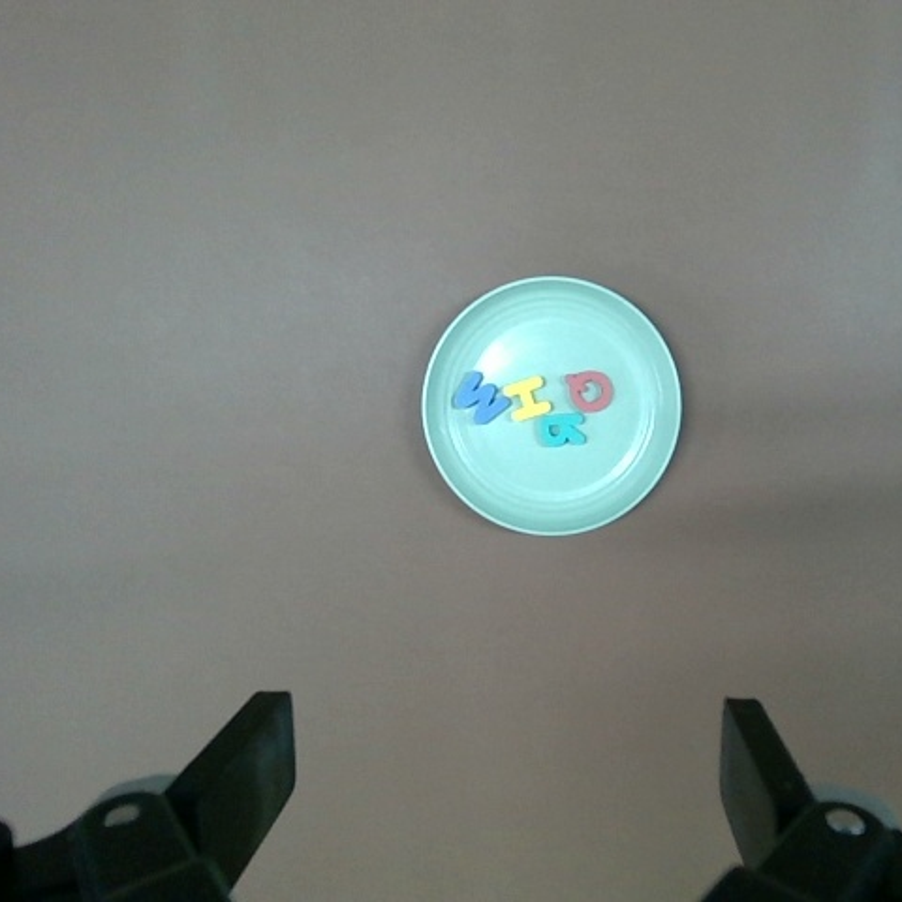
What move in the gripper's own frame would carry the fingertips to the mint green plate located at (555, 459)? A rough figure will do. Say it as you would aloud.
one centimetre to the right, two centimetres up, forty-three centimetres forward
